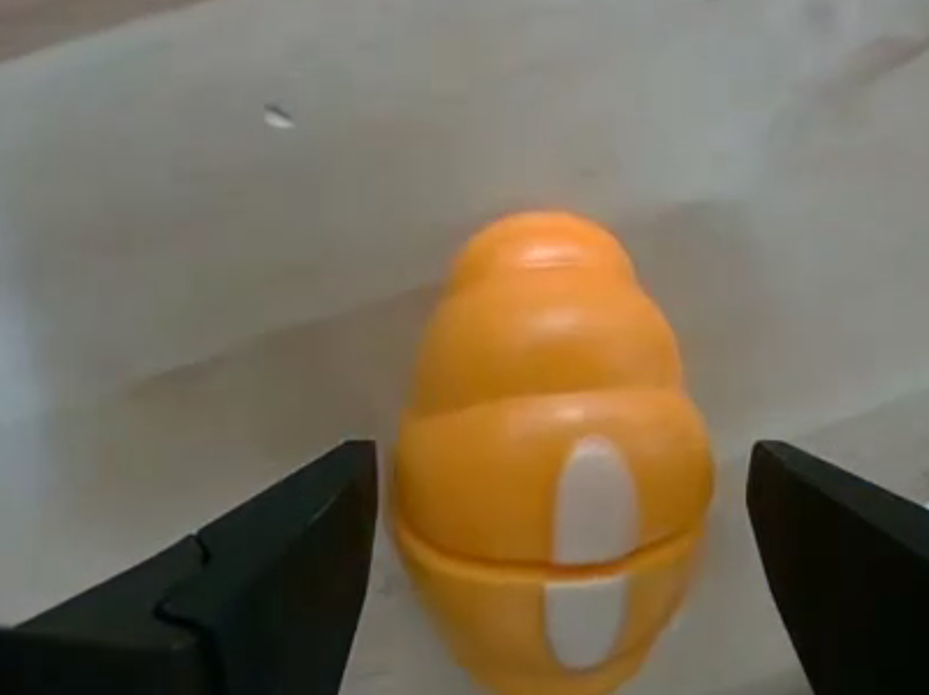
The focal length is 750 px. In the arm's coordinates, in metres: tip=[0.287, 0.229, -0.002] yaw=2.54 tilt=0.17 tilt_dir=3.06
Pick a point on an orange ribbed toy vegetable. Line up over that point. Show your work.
Orange ribbed toy vegetable: pixel (554, 450)
Going straight down, the gripper lands at: (579, 481)
Error right in the image ≈ -0.008 m
Error up in the image ≈ 0.013 m
Image right, in the arm's axes = (cos(yaw), sin(yaw)) = (cos(2.54), sin(2.54)) = (-0.824, 0.566)
Image up, in the arm's axes = (-sin(yaw), cos(yaw)) = (-0.566, -0.824)
Move = error right * image right + error up * image up = -0.008 * (-0.824, 0.566) + 0.013 * (-0.566, -0.824) = (-0.001, -0.015) m
Target = tip + move = (0.287, 0.229) + (-0.001, -0.015) = (0.286, 0.214) m
Distance to move = sqrt((-0.001)^2 + (-0.015)^2) = 0.015 m
Lined up before moving (within 0.02 m)? 0.015 < 0.02, so yes
